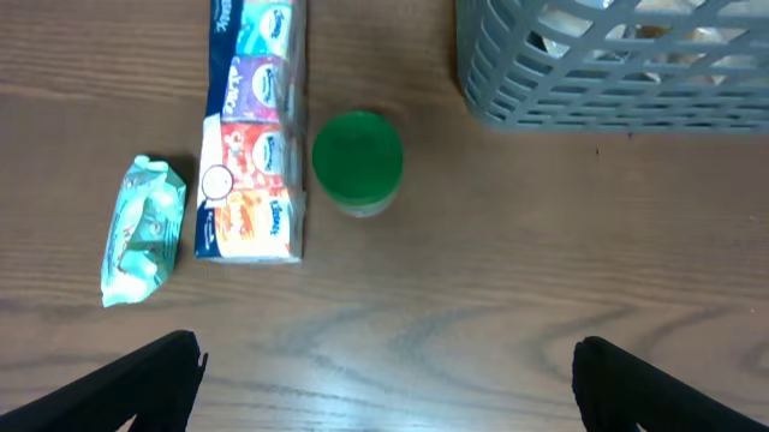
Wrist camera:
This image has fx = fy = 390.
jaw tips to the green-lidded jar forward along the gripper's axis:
19.6 centimeters
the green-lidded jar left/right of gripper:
left
